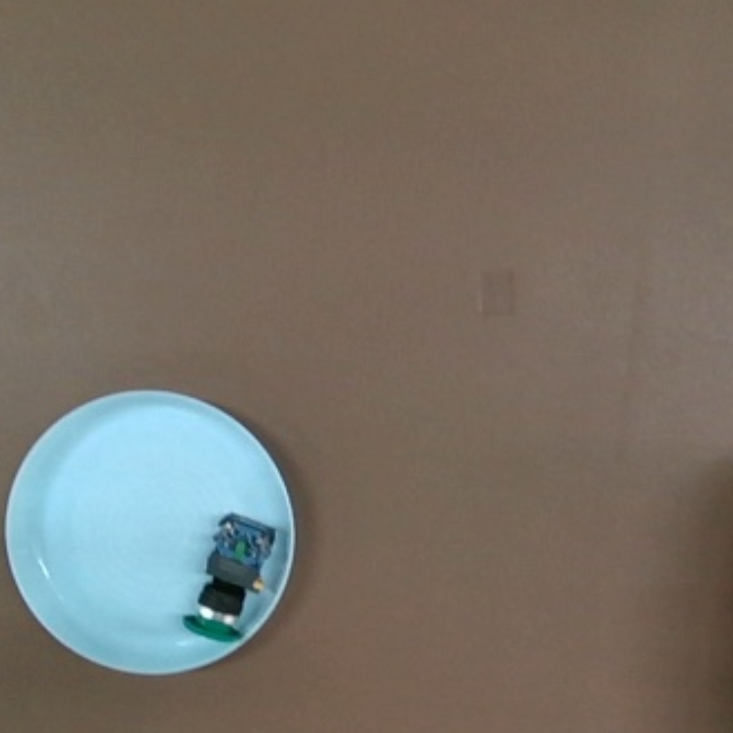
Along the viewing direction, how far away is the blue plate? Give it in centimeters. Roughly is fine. 57 cm
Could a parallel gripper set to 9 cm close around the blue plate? no
